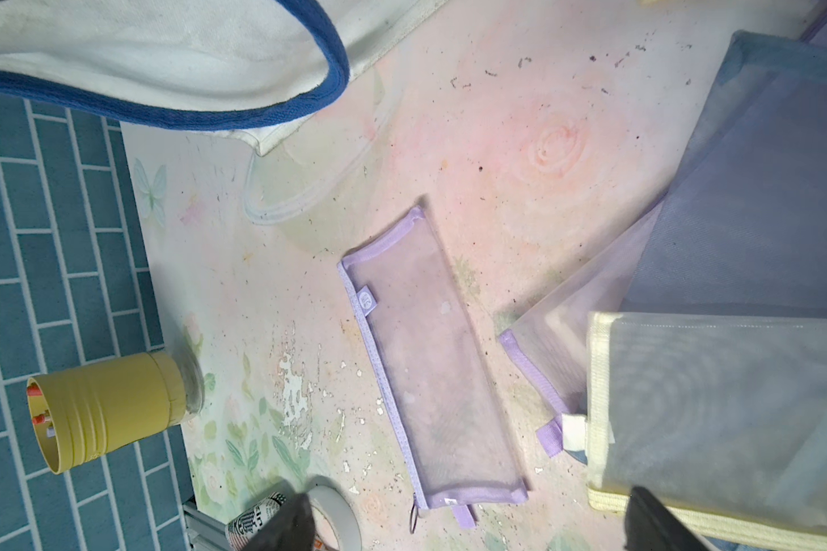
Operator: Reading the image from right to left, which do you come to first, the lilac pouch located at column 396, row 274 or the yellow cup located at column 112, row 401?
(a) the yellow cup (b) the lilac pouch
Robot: (b)
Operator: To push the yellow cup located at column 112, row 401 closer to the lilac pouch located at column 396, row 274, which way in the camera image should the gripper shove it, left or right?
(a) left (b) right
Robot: (b)
